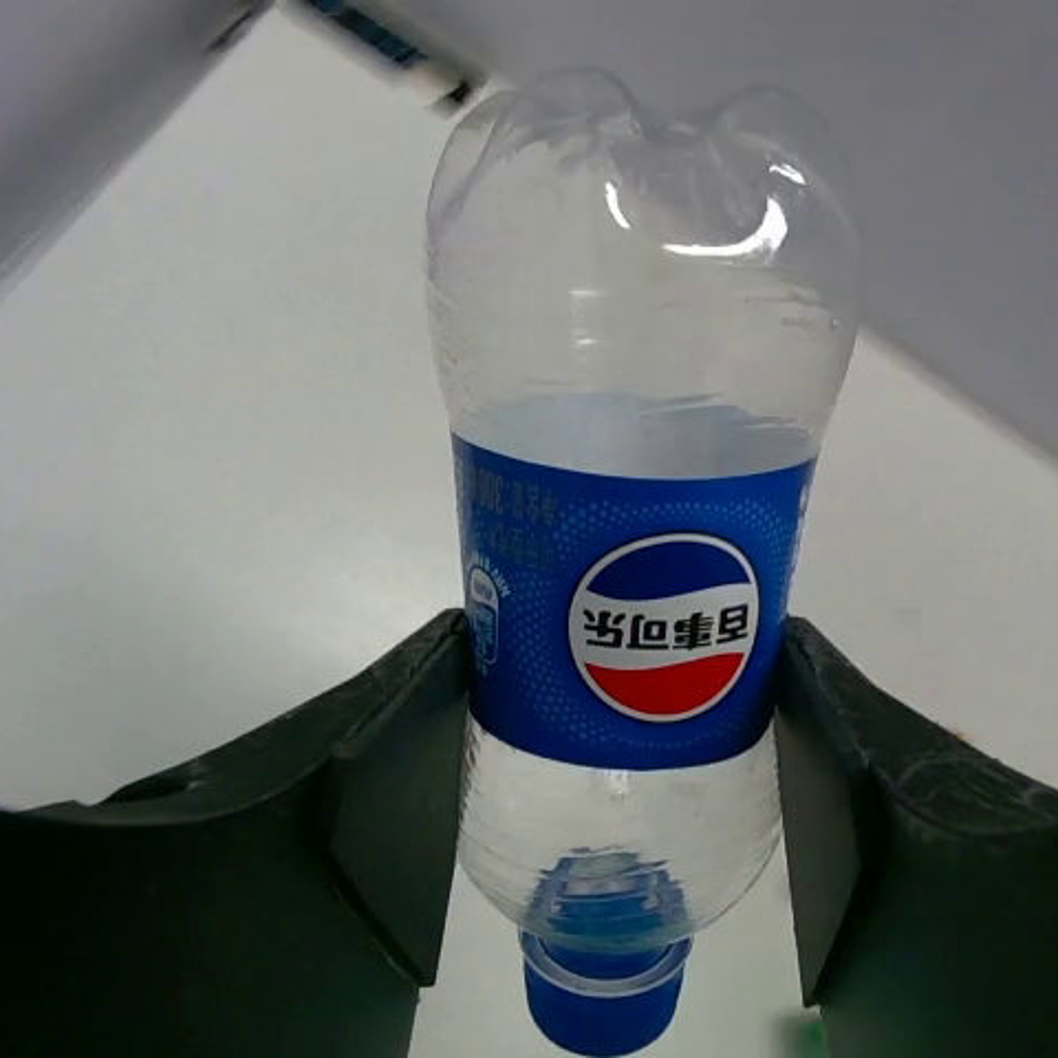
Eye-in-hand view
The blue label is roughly 4.5 centimetres across.
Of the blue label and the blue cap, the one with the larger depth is the blue cap.
